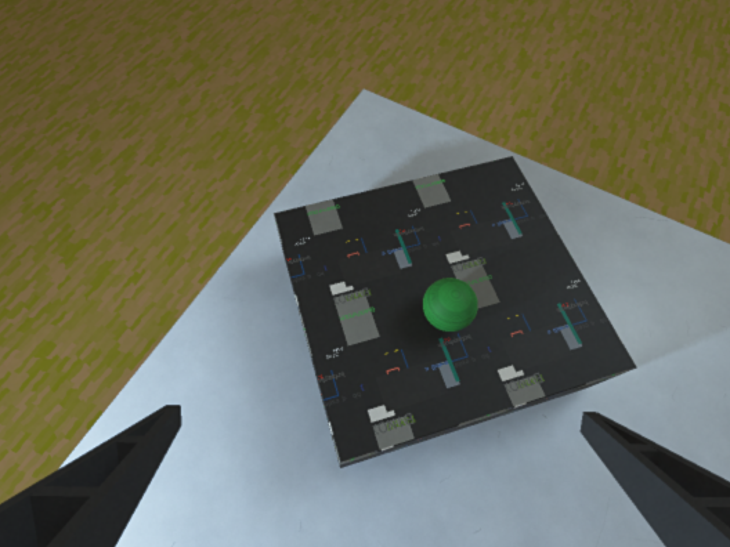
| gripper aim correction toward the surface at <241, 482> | 10 centimeters left, then 19 centimeters down |
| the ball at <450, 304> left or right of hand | right |
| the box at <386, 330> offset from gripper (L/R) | 2 centimeters right |
